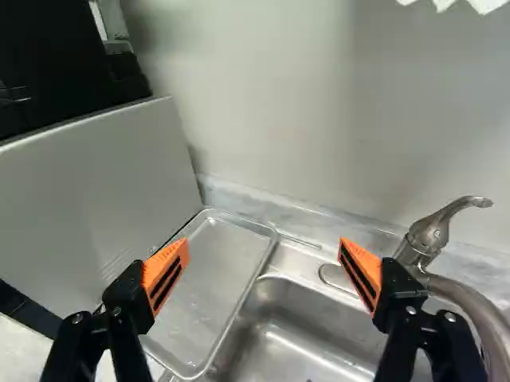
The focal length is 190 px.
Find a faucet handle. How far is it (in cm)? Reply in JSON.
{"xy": [429, 232], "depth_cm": 26.7}
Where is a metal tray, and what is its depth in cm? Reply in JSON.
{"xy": [231, 247], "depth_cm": 47.6}
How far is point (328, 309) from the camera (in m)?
0.403
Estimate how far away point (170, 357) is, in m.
0.295
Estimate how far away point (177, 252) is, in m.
0.156
